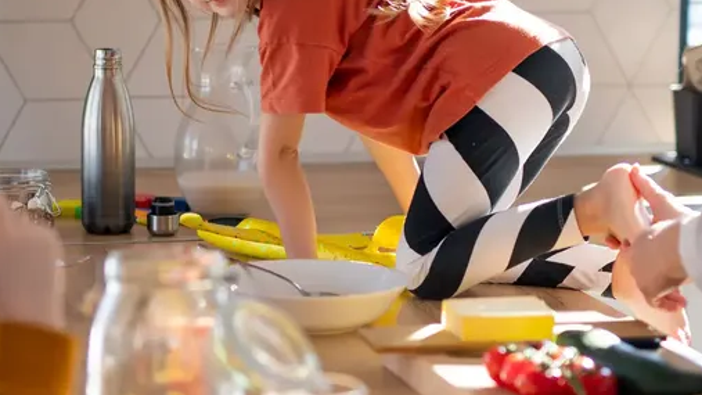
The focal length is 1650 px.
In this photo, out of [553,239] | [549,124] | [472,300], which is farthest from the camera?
[549,124]

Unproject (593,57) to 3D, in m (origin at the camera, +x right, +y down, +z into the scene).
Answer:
(0.45, -0.26, 3.13)

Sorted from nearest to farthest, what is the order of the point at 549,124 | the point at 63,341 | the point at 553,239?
the point at 63,341 < the point at 553,239 < the point at 549,124

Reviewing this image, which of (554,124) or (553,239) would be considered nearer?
(553,239)

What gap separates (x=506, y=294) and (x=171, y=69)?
40.8 inches

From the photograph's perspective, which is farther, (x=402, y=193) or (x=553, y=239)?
(x=402, y=193)

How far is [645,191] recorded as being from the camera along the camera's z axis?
70.9 inches

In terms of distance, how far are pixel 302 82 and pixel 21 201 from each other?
428 mm

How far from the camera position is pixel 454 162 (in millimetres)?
2278

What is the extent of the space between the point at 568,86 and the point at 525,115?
10cm

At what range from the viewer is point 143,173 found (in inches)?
113

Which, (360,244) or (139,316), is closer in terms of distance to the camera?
(139,316)

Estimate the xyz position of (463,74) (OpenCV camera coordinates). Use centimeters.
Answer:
(16, -18, 236)

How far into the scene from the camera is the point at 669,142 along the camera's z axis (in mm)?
3203

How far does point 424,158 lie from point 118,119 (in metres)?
0.44

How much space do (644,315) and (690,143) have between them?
69cm

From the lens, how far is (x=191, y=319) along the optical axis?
116 centimetres

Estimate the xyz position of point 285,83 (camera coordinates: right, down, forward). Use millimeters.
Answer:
(-92, -161, 2335)

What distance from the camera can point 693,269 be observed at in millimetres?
1456

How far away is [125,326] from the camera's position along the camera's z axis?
1161mm

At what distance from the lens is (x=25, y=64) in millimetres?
2930

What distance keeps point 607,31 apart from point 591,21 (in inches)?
1.4

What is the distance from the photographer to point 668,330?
207 centimetres
